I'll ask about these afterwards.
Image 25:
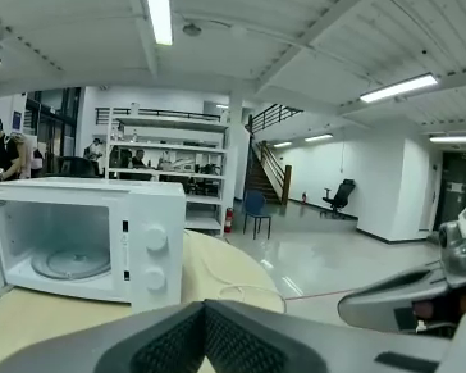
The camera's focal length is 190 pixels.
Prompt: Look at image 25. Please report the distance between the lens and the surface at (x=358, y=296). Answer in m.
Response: 0.15 meters.

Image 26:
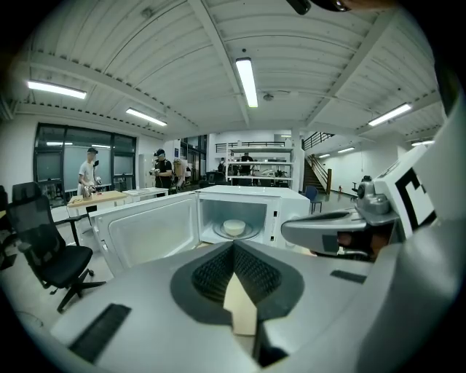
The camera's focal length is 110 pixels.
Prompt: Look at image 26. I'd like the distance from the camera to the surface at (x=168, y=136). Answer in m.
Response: 4.17 meters.

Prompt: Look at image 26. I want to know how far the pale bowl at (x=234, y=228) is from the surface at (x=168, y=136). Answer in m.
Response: 5.25 meters.

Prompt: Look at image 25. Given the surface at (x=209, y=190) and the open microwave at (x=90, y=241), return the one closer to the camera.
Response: The open microwave at (x=90, y=241).

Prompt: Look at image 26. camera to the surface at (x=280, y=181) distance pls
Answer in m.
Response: 3.55 meters.

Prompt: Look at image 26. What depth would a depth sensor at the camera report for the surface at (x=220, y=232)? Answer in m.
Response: 0.53 meters.

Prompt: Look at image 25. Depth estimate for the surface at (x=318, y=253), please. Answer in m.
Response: 2.96 meters.

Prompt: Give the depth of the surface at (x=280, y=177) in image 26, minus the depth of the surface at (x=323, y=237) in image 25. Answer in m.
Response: -0.78 meters.

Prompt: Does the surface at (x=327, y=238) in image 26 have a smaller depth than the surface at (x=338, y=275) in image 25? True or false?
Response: True.

